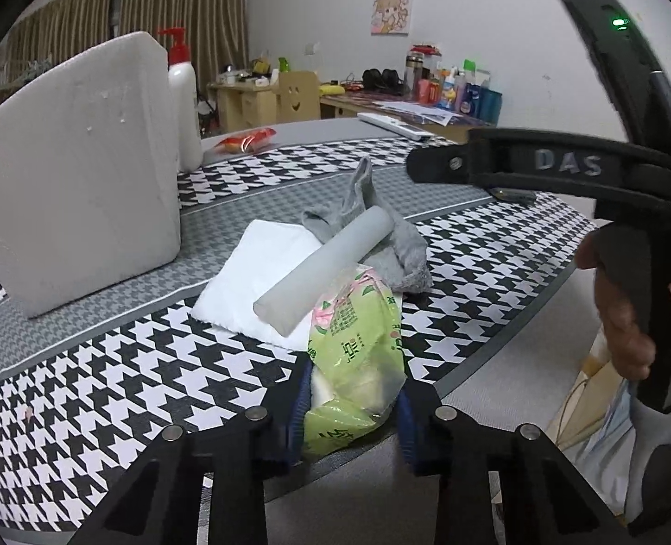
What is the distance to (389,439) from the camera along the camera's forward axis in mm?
106

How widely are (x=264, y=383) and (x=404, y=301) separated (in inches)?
3.66

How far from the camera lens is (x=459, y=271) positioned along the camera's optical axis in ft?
0.625

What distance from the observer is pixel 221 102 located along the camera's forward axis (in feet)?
7.354

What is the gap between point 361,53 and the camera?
1365mm

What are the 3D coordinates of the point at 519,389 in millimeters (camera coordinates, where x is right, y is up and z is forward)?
(99, -62, 121)

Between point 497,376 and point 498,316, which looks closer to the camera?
point 497,376

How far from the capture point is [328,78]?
5.645ft

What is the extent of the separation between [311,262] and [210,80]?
12.510 ft

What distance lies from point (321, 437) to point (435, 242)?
174mm

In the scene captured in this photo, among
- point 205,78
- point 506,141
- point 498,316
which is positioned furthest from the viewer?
point 205,78

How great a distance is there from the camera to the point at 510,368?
0.131m

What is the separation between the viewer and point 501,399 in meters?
0.117

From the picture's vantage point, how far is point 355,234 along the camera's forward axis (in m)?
0.180

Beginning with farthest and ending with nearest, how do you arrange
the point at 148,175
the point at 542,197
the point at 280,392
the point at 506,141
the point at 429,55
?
the point at 429,55 → the point at 542,197 → the point at 148,175 → the point at 280,392 → the point at 506,141

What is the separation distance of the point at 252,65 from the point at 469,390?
10.625ft

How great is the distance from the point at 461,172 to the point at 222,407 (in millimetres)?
148

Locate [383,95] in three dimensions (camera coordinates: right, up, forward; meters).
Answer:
(0.196, 0.769, 1.053)

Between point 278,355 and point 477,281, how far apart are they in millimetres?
142

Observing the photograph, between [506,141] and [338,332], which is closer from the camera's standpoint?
[506,141]

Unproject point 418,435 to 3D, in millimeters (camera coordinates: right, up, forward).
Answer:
(23, -46, 69)

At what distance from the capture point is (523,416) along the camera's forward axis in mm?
108
